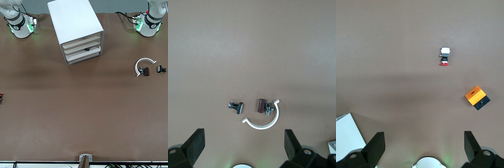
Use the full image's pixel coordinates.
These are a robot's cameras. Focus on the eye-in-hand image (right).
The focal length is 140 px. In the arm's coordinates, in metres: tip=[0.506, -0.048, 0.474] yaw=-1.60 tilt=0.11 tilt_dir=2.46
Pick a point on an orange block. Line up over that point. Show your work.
Orange block: pixel (477, 97)
Where the gripper would land: (437, 76)
Offset right in the picture ≈ 0.170 m
Offset up in the picture ≈ -0.078 m
Picture right, in the arm's axes = (cos(yaw), sin(yaw)) = (cos(-1.60), sin(-1.60)) = (-0.029, -1.000)
Picture up, in the arm's axes = (-sin(yaw), cos(yaw)) = (1.000, -0.029)
Move = offset right * picture right + offset up * picture up = 0.170 * (-0.029, -1.000) + (-0.078) * (1.000, -0.029) = (-0.083, -0.168) m
Goal = tip + move = (0.506, -0.048) + (-0.083, -0.168) = (0.423, -0.216) m
Distance to move = sqrt((-0.083)^2 + (-0.168)^2) = 0.187 m
Lined up before moving (within 0.02 m)? 0.187 >= 0.02, so no
